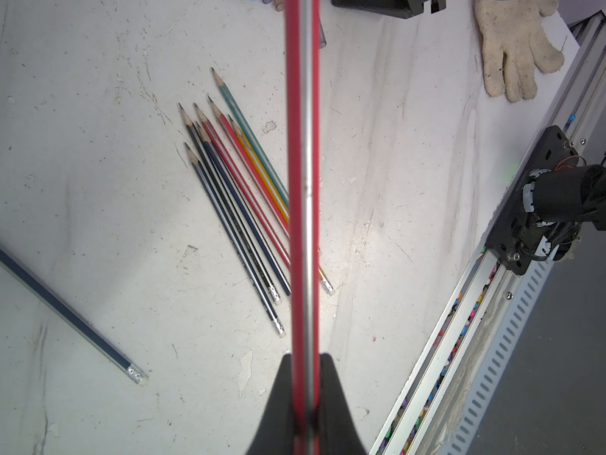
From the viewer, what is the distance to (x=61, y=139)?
20.2 cm

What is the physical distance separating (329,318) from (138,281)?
177mm

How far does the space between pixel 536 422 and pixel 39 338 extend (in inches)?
22.79

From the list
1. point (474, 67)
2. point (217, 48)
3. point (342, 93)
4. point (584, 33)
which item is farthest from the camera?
point (584, 33)

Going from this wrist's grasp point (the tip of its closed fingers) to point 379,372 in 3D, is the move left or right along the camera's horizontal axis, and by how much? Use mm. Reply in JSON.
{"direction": "right", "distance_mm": 82}

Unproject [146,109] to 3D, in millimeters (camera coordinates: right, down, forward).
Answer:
(-131, -93, 217)

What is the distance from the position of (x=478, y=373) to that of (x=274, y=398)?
0.374 meters

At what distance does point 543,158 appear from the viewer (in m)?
0.343

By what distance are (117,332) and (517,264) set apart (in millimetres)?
457

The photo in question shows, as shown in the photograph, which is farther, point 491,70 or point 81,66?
point 491,70

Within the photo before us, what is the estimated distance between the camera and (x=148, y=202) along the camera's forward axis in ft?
0.717

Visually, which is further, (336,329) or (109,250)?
(336,329)

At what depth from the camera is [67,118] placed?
0.665 ft

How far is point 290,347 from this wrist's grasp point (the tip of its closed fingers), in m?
0.169

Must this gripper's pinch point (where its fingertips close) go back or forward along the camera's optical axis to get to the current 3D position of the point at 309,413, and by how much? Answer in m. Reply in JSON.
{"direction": "back", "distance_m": 0.029}

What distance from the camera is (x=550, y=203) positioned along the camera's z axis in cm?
29.9

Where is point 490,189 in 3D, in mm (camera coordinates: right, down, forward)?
(245, -46, 327)

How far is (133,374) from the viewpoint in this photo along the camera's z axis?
21.5cm

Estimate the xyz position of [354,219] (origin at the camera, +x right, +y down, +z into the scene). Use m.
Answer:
(0.055, -0.008, 0.272)

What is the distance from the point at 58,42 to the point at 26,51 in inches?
0.86

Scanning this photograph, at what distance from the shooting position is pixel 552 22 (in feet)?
1.164

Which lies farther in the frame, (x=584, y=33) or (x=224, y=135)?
(x=584, y=33)

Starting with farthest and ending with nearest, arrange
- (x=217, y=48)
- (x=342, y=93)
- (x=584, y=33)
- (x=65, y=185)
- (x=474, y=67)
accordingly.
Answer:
(x=584, y=33), (x=474, y=67), (x=342, y=93), (x=217, y=48), (x=65, y=185)

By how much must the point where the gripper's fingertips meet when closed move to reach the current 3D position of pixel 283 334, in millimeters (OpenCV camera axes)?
(-22, 47, 151)

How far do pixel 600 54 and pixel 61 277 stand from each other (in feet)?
2.458

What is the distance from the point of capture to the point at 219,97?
0.233 meters

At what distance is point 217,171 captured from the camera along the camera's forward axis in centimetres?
23.2
